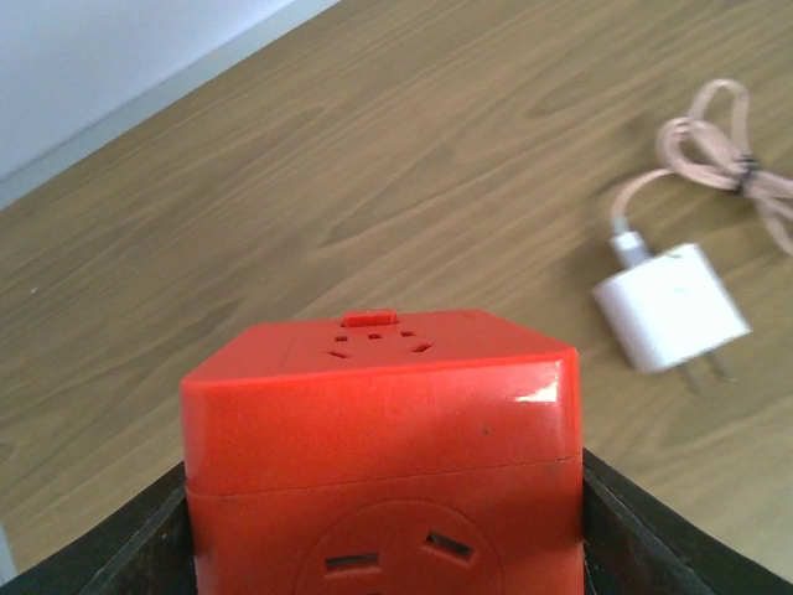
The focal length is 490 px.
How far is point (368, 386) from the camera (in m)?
0.07
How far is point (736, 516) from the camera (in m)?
0.20
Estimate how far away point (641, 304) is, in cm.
19.8
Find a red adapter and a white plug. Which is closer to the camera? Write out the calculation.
Red adapter: at (376, 453), depth ≈ 6.6 cm
White plug: at (670, 310), depth ≈ 19.5 cm
Compare the depths: 6.6 < 19.5
Closer: red adapter
